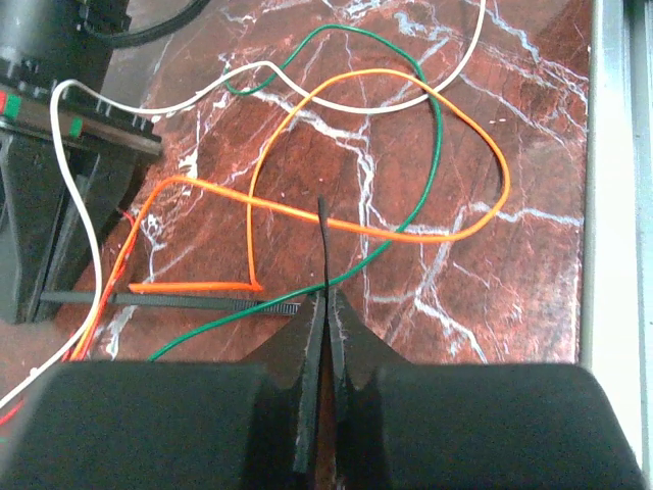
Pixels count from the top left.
How far back from the lens is the aluminium rail seen at x=617, y=204?

143 mm.

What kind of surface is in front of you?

It is a reddish-brown, marble-like surface with pale veins.

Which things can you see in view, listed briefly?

Coloured wires, black cable ties, black equipment, a metal rail

If I'm looking through this camera, how far away is the point at x=258, y=20?

The depth is 243 mm.

If you measured from the camera, would the point at x=596, y=350 or the point at x=219, y=140 be closer?

Looks like the point at x=596, y=350.

How much distance separates the camera from the point at x=240, y=201?

185 mm.

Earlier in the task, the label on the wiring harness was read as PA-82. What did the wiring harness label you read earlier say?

PA-82

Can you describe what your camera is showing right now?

I see loose white, green and orange wires curling across a veined surface, with my dark gripper fingers at the bottom, black equipment on the left and a pale metal rail along the right.

